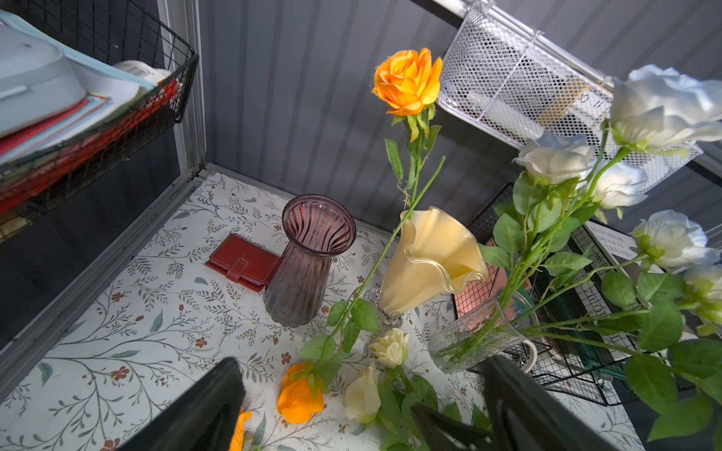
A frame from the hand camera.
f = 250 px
In a left-to-right mirrored copy of this picture, which half holds the red wallet: right or left?
[A] left
[B] right
-> [B] right
Would pulling the orange rose at column 407, row 76 toward the red wallet mean dragging it to the right in the image?
[A] yes
[B] no
-> [B] no
Pulled directly away from the camera, would the cream-yellow vase lead the way ahead of the orange rose at column 407, row 76?
[A] yes
[B] no
-> [A] yes
Suppose one were moved onto the camera's line of sight to the other, both keeping their distances. Which of the orange rose at column 407, row 76 or the cream-yellow vase would be blocked?
[A] the cream-yellow vase
[B] the orange rose
-> [A] the cream-yellow vase
